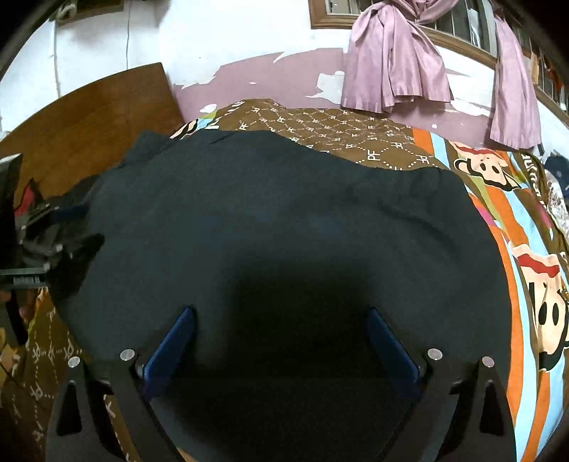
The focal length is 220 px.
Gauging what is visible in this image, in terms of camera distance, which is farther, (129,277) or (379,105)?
(379,105)

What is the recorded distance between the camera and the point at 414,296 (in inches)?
4.29

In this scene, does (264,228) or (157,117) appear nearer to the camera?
(264,228)

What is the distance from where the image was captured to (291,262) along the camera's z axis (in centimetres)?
13.0

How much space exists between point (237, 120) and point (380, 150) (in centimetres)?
51.7

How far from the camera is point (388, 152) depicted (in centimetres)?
37.7

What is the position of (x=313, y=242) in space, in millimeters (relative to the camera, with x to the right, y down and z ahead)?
(20, -3, 136)

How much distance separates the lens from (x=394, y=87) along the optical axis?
59.9cm

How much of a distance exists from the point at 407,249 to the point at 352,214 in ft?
0.153

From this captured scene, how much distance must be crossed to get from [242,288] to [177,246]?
0.058m

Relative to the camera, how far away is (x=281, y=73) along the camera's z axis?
79.8cm

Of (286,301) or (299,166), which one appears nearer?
(286,301)

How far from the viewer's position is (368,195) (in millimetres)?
164

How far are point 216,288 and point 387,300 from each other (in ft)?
0.323

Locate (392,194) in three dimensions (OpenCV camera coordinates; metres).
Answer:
(0.094, -0.044, 0.164)

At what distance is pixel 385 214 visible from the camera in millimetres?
150

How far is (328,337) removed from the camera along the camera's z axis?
0.103 meters

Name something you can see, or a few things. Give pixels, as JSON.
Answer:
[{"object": "brown patterned bedspread", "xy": [355, 135]}]
